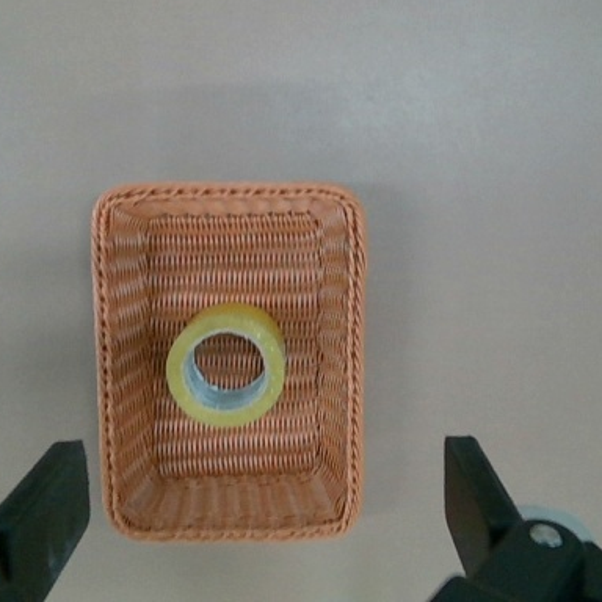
The axial distance from the jaws to the tape is 40cm.
Seen from the wrist camera, the tape is offset from the fingertips by 10cm to the left.
